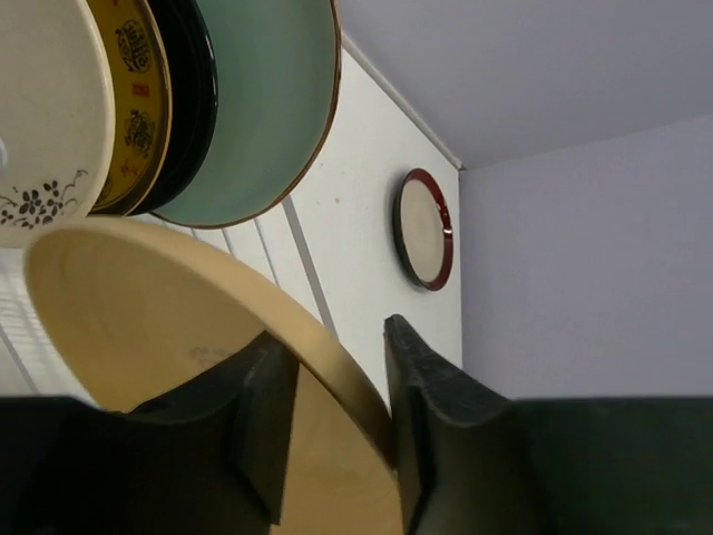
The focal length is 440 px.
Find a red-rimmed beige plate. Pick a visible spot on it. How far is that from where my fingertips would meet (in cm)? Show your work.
Where the fingertips would meet: pixel (342, 321), depth ≈ 14.9 cm
Red-rimmed beige plate: pixel (421, 216), depth ≈ 73.9 cm
Ahead = object depth − fingertip depth = 73.9 − 14.9 = 59.0 cm
Right of the fingertips ≈ 11.1 cm
Down from the fingertips ≈ -11.3 cm
Straight-line distance = √(ahead² + right² + down²) = √(59.0² + 11.1² + (-11.3)²) = 61.1 cm
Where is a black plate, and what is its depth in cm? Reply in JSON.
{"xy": [179, 19], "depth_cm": 20.9}
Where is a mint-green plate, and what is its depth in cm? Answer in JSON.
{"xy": [279, 47], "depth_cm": 22.2}
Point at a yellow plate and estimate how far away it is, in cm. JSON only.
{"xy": [127, 25], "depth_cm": 19.6}
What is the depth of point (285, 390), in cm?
11.6
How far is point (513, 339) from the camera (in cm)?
85.8
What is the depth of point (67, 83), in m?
0.177
